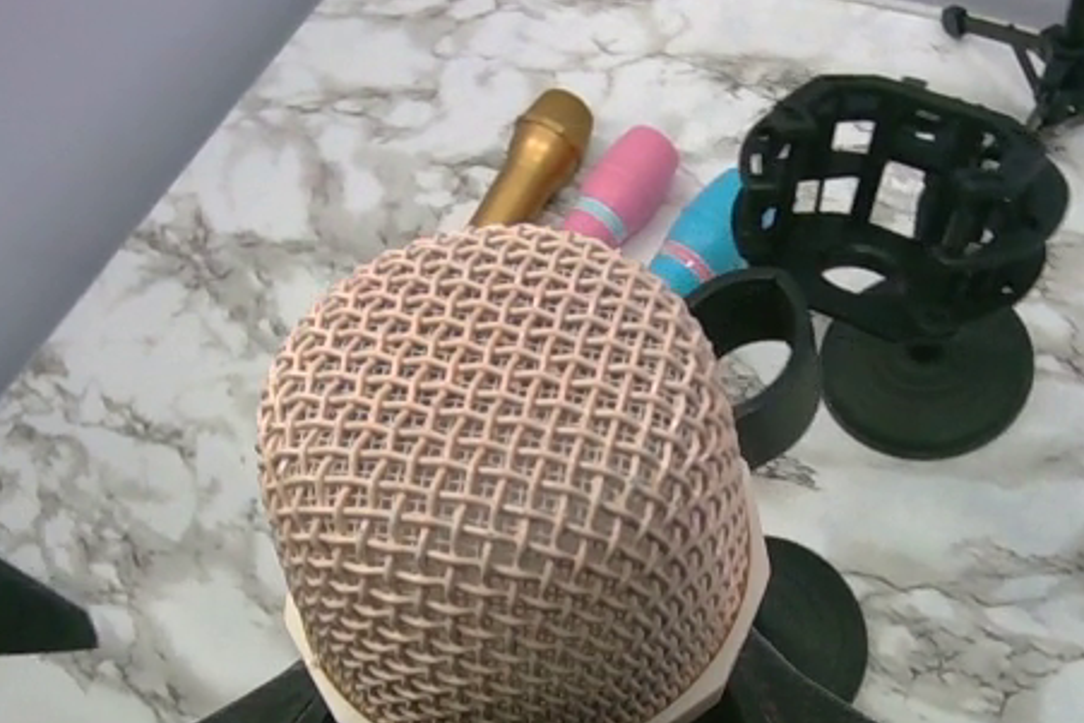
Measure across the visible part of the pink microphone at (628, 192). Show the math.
Physical size ≈ 4.6 cm
Edge pixels: (594, 166), (655, 212)
Size in the image = √((655 − 594)² + (212 − 166)²) = 76 px
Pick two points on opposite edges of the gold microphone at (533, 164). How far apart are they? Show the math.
Physical size ≈ 3.9 cm
Edge pixels: (508, 153), (565, 179)
Size in the image = √((565 − 508)² + (179 − 153)²) = 63 px
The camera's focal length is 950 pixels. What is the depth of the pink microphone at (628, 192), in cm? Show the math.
Depth = focal length × physical size ÷ size in the image = 950 × 4.6 ÷ 76 = 57.5 cm
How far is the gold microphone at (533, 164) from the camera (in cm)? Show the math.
Depth = focal length × physical size ÷ size in the image = 950 × 3.9 ÷ 63 = 58.8 cm
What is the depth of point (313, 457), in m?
0.082
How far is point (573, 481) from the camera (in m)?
0.080
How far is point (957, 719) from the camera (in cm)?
43.6
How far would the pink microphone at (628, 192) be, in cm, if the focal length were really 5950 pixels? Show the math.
Depth = focal length × physical size ÷ size in the image = 5950 × 4.6 ÷ 76 = 360.1 cm
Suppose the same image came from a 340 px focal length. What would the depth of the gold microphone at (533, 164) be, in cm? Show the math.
Depth = focal length × physical size ÷ size in the image = 340 × 3.9 ÷ 63 = 21.0 cm
